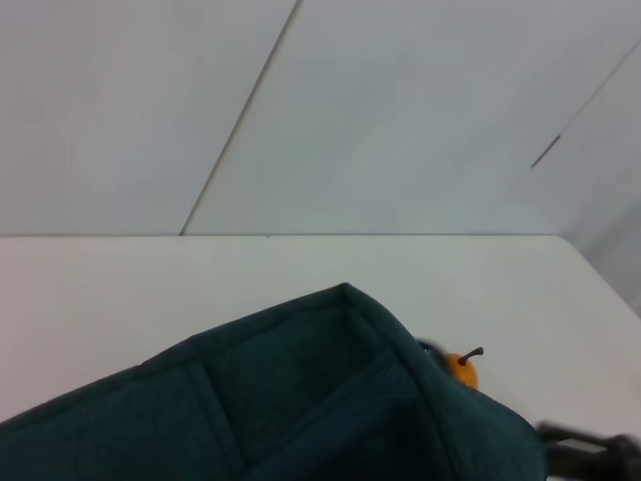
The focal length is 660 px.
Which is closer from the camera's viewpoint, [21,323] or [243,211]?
[21,323]

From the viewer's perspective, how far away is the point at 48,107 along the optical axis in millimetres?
386

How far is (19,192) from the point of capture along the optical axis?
424 millimetres

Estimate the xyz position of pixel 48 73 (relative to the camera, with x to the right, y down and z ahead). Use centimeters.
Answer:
(-15.0, -9.2, 36.9)

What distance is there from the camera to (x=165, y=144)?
1.476 ft

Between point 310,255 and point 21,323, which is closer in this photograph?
point 21,323

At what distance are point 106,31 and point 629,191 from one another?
2.497ft

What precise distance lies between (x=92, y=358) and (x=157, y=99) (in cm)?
16.6

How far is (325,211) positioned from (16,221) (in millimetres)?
261

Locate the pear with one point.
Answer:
(459, 368)

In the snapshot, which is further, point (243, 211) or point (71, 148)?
point (243, 211)

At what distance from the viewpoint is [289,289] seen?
1.820 ft

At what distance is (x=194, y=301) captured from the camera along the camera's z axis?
1.606 feet

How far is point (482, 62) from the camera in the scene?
0.54m

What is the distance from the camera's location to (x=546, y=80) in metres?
0.60

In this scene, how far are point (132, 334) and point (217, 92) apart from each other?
169 millimetres

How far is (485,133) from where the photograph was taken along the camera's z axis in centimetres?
62.4

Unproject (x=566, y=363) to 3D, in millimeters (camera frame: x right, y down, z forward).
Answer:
(254, 128, 692)
